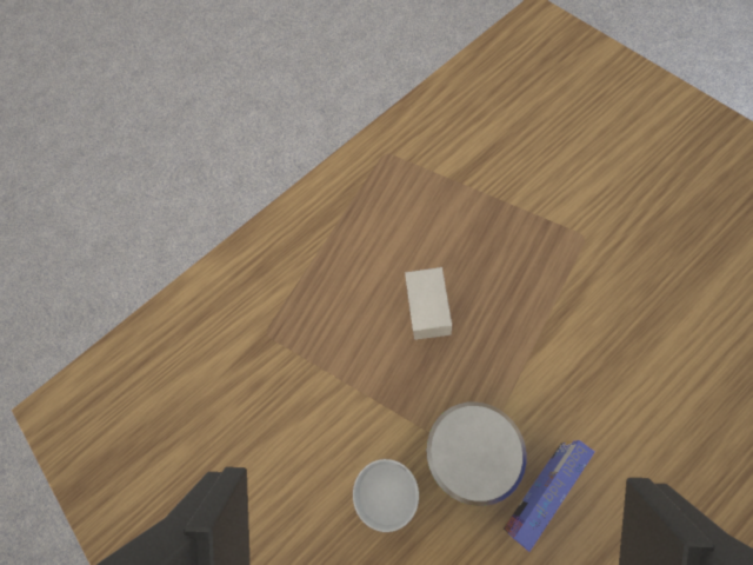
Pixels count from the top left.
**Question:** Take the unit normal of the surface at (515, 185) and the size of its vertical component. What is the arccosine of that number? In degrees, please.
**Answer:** 0°.

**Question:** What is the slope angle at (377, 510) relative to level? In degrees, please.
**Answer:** 0°.

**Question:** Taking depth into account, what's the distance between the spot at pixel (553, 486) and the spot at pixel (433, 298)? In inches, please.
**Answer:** 7 inches.

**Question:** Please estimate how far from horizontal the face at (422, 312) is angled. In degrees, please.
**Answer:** 0°.

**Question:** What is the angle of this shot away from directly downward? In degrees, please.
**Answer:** 22°.

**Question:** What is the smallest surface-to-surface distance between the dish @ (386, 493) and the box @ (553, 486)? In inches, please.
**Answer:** 3 inches.

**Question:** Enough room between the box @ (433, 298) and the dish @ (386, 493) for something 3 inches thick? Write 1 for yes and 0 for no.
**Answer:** 1

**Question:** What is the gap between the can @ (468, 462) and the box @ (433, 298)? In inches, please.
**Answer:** 3 inches.

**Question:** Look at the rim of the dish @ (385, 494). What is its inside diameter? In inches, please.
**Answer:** 2 inches.

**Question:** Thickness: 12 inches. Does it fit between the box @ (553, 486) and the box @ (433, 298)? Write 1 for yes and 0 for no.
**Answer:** 0

